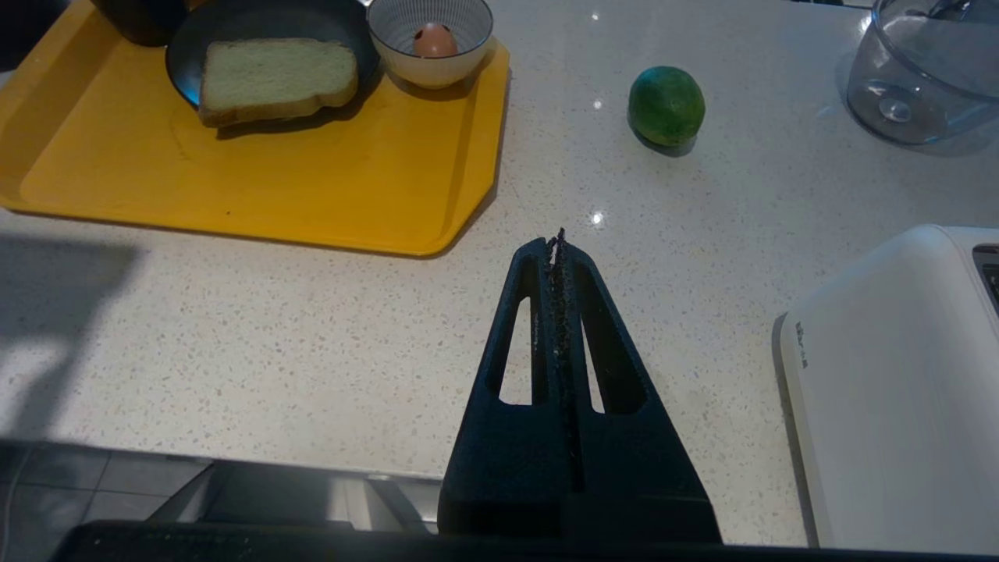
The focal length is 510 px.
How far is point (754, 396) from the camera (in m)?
0.38
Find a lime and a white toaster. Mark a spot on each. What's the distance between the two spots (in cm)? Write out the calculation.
Lime: pixel (666, 105), depth: about 44.2 cm
White toaster: pixel (897, 382), depth: about 27.2 cm
Difference in the image plane: about 22.0 cm
Depth difference = 44.2 - 27.2 = 17.0 cm
Straight-line distance = sqrt(difference in the image plane^2 + depth difference^2) = sqrt(22.0^2 + 17.0^2) = 27.8 cm
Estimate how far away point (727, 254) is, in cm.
43.6
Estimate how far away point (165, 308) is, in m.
0.38
